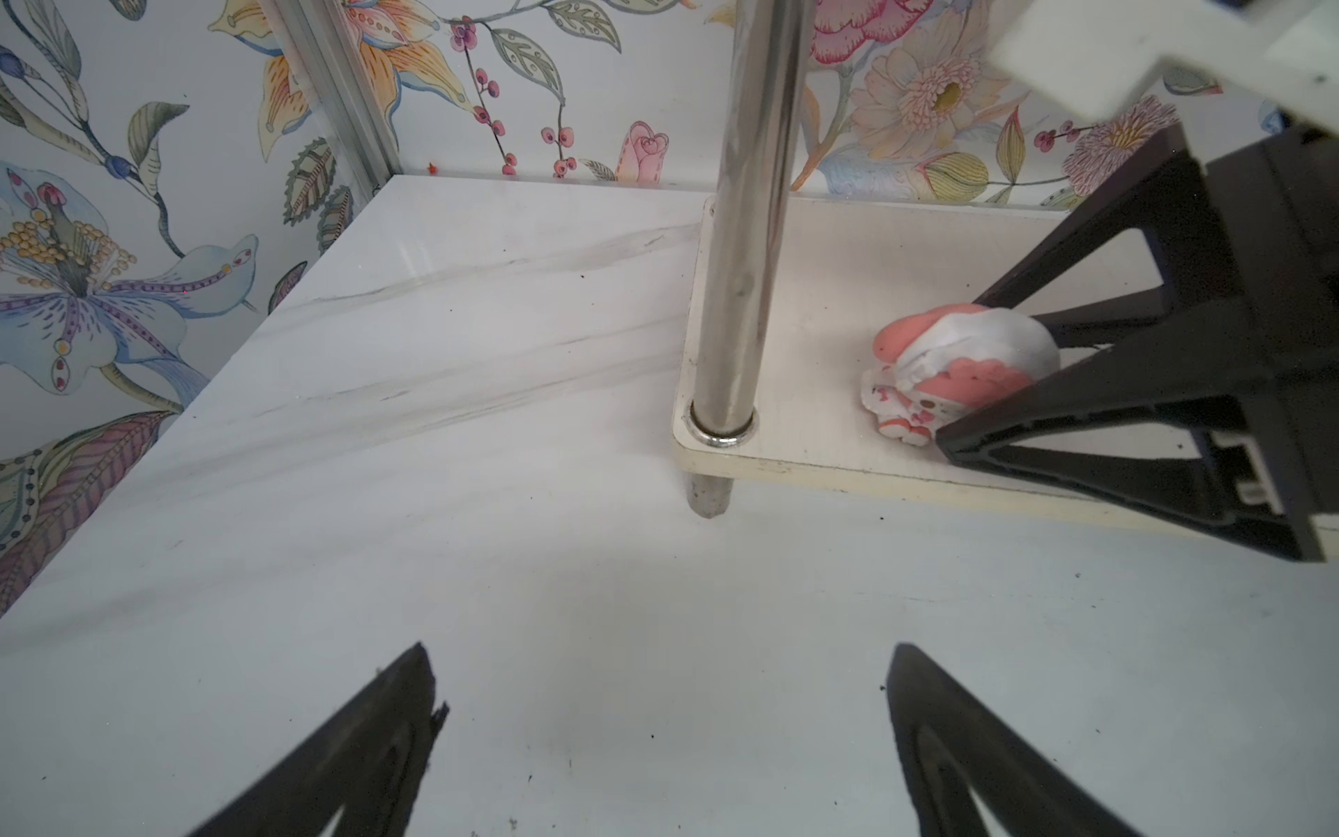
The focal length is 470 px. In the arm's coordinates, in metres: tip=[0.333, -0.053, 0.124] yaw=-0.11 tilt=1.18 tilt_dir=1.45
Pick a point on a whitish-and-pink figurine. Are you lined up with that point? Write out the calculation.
Whitish-and-pink figurine: at (959, 356)
Where the gripper would land if it went straight down: (658, 752)
Offset right in the picture ~ 0.100 m
Offset up in the picture ~ 0.089 m
Picture right, in the arm's axes = (cos(yaw), sin(yaw)) = (cos(-0.11), sin(-0.11)) = (0.994, -0.110)
Picture up, in the arm's axes = (-sin(yaw), cos(yaw)) = (0.110, 0.994)
Move = offset right * picture right + offset up * picture up = 0.100 * (0.994, -0.110) + 0.089 * (0.110, 0.994) = (0.109, 0.077) m
Goal = tip + move = (0.333, -0.053) + (0.109, 0.077) = (0.442, 0.024) m
Length of the move = sqrt(0.109**2 + 0.077**2) = 0.133 m
Lined up (within 0.02 m)? 0.133 >= 0.02, so no
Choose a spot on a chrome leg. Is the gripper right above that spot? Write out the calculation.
Chrome leg: at (722, 408)
Where the gripper would land if it went straight down: (658, 752)
Offset right in the picture ~ 0.025 m
Offset up in the picture ~ 0.095 m
Picture right, in the arm's axes = (cos(yaw), sin(yaw)) = (cos(-0.11), sin(-0.11)) = (0.994, -0.110)
Picture up, in the arm's axes = (-sin(yaw), cos(yaw)) = (0.110, 0.994)
Move = offset right * picture right + offset up * picture up = 0.025 * (0.994, -0.110) + 0.095 * (0.110, 0.994) = (0.035, 0.092) m
Goal = tip + move = (0.333, -0.053) + (0.035, 0.092) = (0.368, 0.039) m
Length of the move = sqrt(0.035**2 + 0.092**2) = 0.098 m
Lined up (within 0.02 m)? 0.098 >= 0.02, so no
